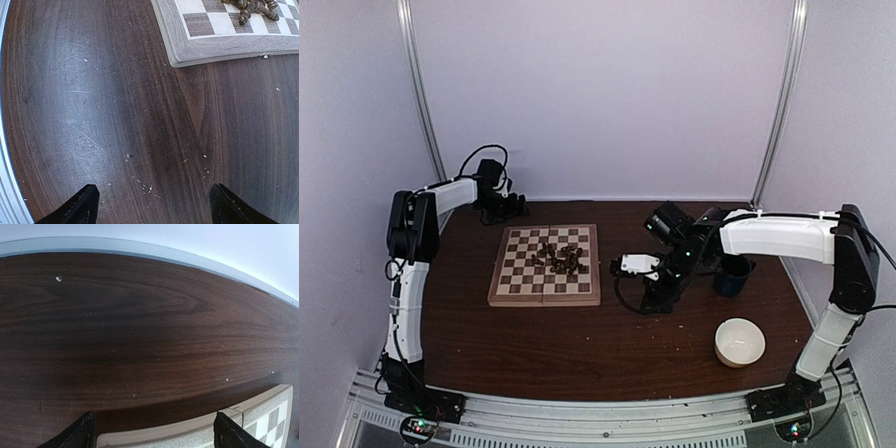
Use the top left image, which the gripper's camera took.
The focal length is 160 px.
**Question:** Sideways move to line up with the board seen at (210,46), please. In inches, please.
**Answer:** 2.4 in right, approximately.

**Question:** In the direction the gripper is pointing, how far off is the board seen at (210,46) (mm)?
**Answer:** That'd be 105 mm.

